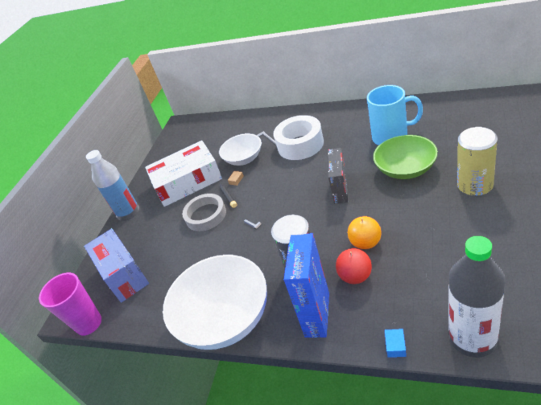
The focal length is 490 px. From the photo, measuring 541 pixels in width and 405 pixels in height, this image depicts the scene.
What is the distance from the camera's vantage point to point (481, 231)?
89.8 cm

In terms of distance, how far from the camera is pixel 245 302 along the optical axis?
903 millimetres

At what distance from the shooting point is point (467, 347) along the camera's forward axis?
0.72 meters

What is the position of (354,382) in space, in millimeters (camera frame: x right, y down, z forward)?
(297, 636, 1737)

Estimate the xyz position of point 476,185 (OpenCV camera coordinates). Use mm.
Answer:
(392, -33, 939)

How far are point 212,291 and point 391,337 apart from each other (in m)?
0.34

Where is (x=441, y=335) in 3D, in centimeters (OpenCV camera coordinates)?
(26.8, 20.9, 77.2)

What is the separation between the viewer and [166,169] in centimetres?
117.9

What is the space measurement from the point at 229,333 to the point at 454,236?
1.464 ft

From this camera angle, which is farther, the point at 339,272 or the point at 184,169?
the point at 184,169

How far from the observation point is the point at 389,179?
1.05 meters

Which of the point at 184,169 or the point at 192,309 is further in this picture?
the point at 184,169

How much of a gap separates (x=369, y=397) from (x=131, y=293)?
1.05 metres

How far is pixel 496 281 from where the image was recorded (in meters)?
0.63

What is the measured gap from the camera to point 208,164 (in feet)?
3.79

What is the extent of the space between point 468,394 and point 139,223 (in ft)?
3.98

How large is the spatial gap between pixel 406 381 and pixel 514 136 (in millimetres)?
992

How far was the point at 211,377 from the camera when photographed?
1.86 m

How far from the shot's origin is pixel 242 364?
189.1 cm

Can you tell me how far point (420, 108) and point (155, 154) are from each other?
0.70 meters
